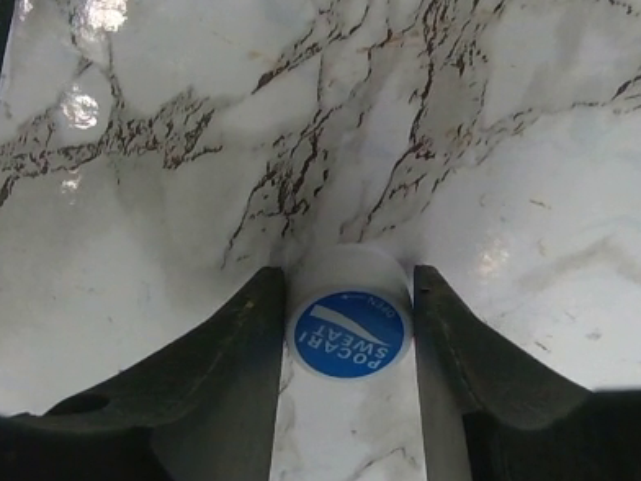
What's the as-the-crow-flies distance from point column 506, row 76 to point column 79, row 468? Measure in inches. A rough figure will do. Approximately 4 in
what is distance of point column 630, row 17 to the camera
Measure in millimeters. Approximately 122 mm
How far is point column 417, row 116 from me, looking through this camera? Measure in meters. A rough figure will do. Approximately 0.13 m
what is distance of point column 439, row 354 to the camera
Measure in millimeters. Approximately 96 mm
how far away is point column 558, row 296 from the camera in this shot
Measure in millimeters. Approximately 158 mm
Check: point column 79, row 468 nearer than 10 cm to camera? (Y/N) Y
